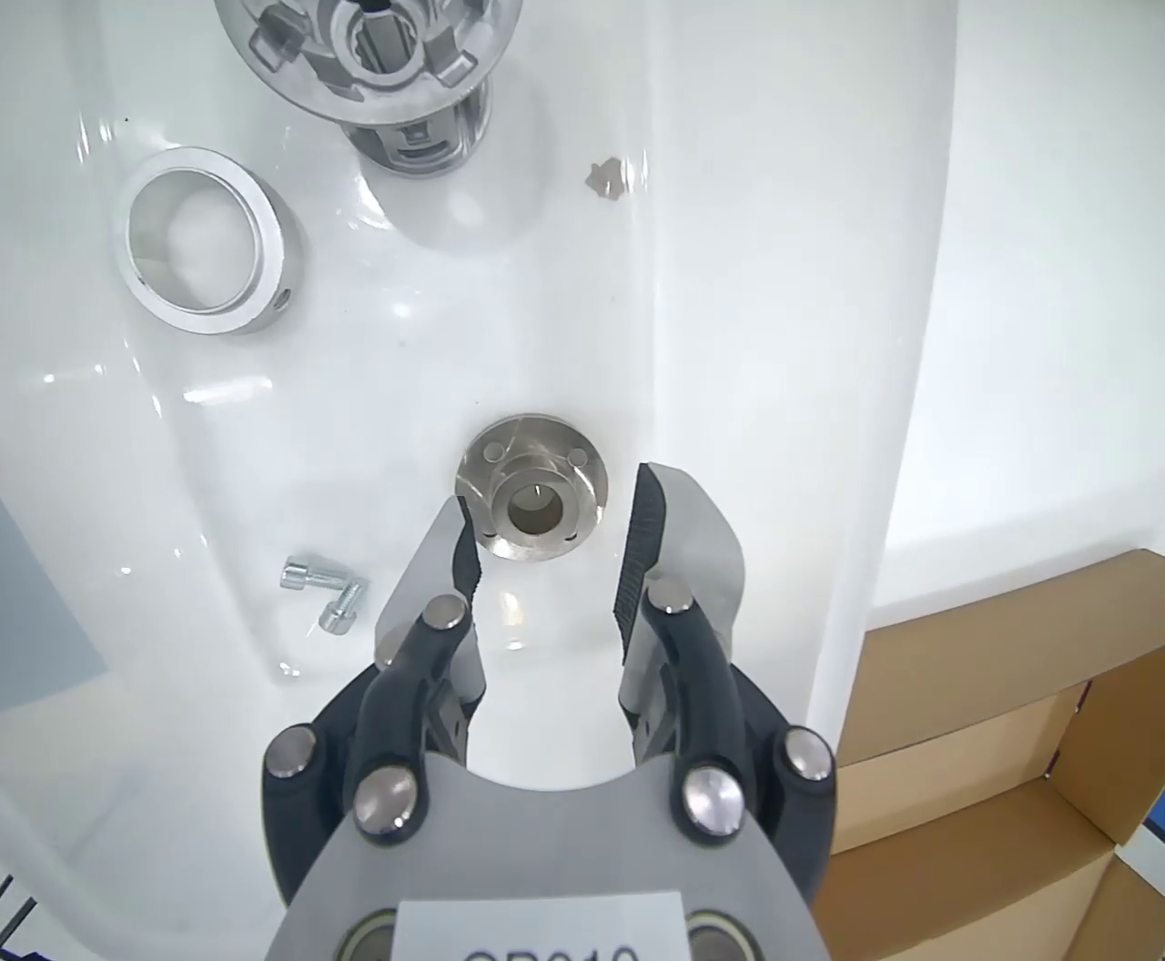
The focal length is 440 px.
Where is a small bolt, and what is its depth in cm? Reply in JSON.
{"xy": [338, 619], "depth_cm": 17.0}
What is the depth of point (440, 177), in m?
0.13
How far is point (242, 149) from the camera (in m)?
0.12
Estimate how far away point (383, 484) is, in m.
0.16
